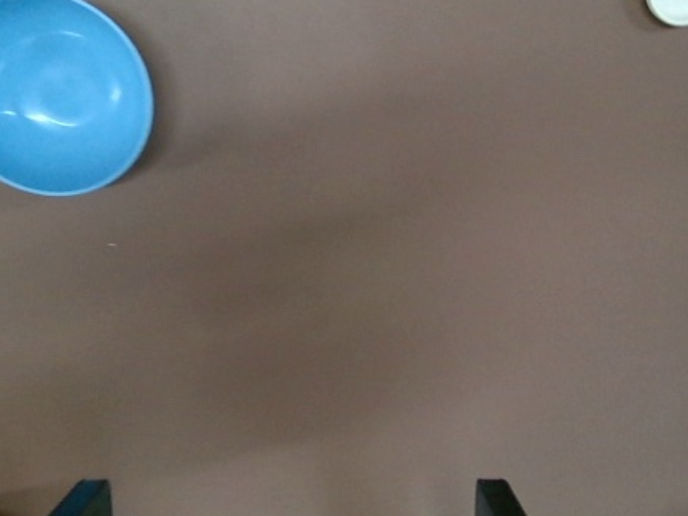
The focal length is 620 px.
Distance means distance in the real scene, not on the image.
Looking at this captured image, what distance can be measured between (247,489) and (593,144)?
453 mm

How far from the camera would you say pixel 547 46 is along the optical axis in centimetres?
49.2

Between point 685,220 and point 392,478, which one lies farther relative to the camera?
point 392,478

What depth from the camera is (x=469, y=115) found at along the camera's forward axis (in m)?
0.502

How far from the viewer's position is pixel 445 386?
59.3cm

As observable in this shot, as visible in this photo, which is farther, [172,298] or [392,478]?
[392,478]

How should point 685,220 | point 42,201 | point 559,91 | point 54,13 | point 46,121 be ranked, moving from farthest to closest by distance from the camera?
point 685,220, point 559,91, point 42,201, point 46,121, point 54,13

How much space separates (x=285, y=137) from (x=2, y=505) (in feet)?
1.420

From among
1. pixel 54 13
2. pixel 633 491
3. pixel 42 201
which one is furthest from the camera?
pixel 633 491

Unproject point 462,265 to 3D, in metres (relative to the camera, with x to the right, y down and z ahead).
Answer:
(0.105, 0.006, 0.549)

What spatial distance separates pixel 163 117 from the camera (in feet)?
1.526

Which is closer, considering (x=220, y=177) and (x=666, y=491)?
(x=220, y=177)

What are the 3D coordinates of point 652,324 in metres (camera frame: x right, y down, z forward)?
(0.301, 0.065, 0.604)

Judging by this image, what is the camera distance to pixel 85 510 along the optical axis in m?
0.133

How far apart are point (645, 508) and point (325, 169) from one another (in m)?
0.541

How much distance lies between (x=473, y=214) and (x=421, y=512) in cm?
32.6

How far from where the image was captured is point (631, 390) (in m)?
0.631

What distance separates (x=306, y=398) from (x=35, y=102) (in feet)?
1.099

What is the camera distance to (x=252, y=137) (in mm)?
481

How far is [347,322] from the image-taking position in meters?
0.552

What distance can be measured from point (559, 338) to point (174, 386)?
36.4cm

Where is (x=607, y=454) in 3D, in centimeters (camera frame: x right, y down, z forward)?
(28.1, 21.0, 65.8)

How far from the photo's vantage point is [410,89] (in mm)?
487
